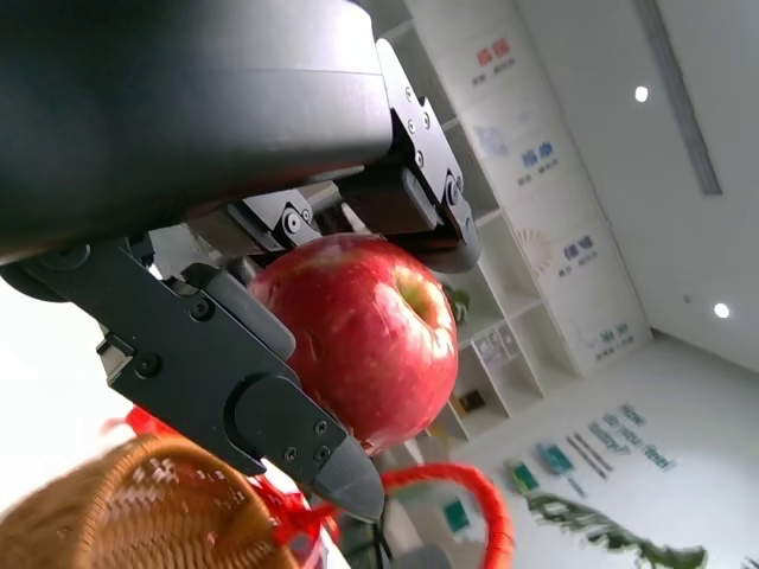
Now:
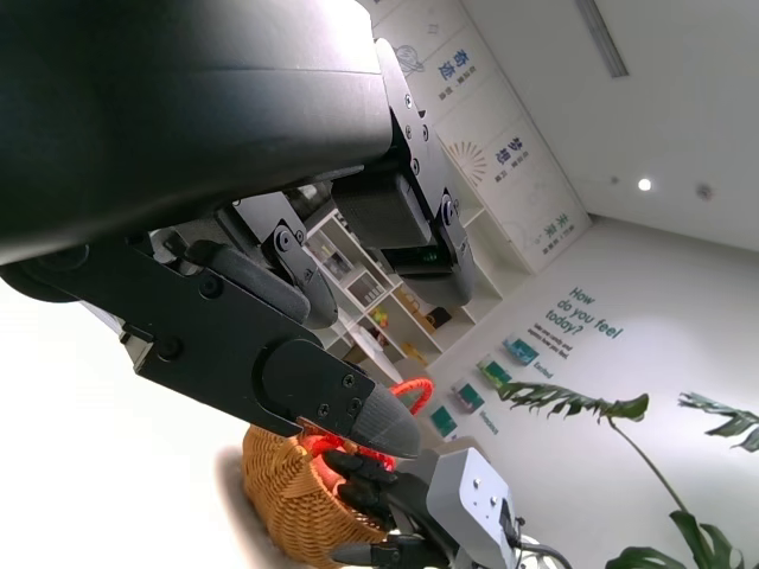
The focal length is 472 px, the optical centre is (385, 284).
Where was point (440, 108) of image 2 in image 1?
[516, 193]
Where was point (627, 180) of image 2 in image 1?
[703, 302]
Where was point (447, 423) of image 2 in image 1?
[460, 520]
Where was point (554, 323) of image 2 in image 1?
[596, 436]
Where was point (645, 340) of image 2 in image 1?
[701, 481]
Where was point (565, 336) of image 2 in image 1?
[607, 454]
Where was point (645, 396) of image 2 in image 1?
[701, 549]
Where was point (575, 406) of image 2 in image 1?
[616, 540]
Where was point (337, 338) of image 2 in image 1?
hidden
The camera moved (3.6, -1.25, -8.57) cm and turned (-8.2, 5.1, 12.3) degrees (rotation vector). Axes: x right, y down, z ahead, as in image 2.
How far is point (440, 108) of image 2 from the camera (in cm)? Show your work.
Same point in image 1: (516, 193)
Lens distortion: small
With the camera's turn undone = (516, 193) rotated by (8.2, -5.1, -12.3) degrees = (446, 101)
Shift in y = 101 - 108 = -7 px, too small to triangulate
Estimated depth ≈ 359.5 cm
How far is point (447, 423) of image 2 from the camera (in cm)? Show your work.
Same point in image 1: (460, 520)
Lens distortion: small
With the camera's turn undone = (460, 520) rotated by (8.2, -5.1, -12.3) degrees = (453, 423)
Shift in x = 453 - 447 = 6 px, too small to triangulate
Estimated depth ≈ 355.7 cm
